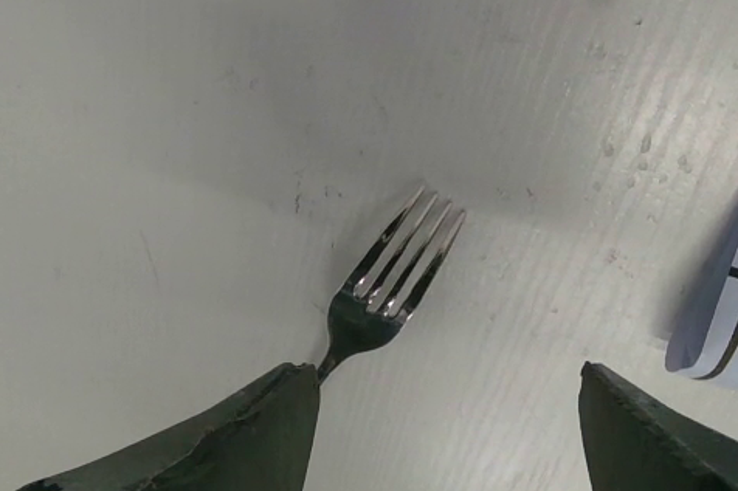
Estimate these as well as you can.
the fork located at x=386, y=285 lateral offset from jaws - 2 centimeters to the left
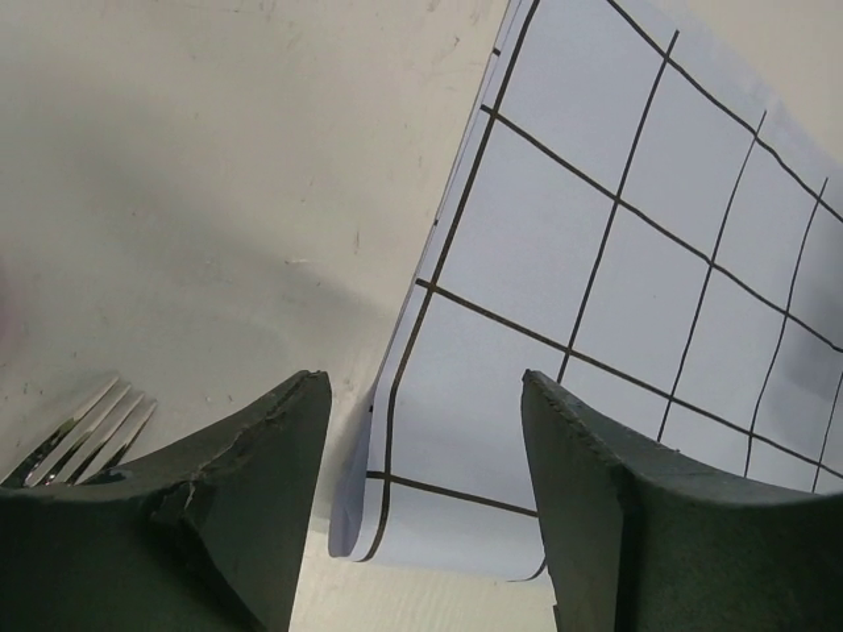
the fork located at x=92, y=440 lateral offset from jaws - 11 centimeters to the left
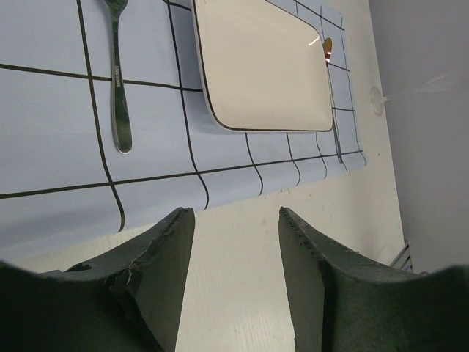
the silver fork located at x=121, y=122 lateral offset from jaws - 9 centimeters to the left
